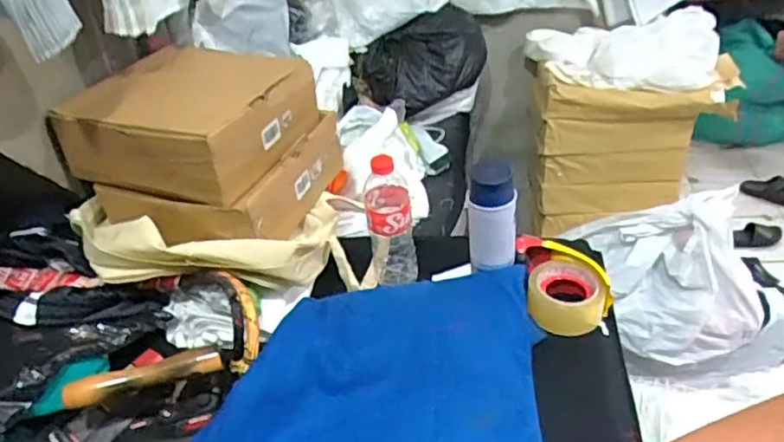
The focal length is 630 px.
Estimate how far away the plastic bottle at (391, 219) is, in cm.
90.1
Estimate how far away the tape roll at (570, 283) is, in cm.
86.1
